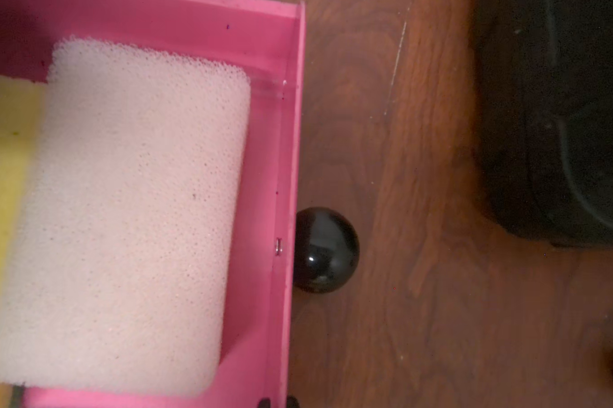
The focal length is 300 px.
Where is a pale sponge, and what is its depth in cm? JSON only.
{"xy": [112, 298], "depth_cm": 10.5}
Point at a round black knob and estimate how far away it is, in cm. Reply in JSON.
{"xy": [326, 238], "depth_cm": 11.8}
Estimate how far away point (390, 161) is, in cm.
15.3
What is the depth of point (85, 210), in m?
0.108
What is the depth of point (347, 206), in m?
0.148
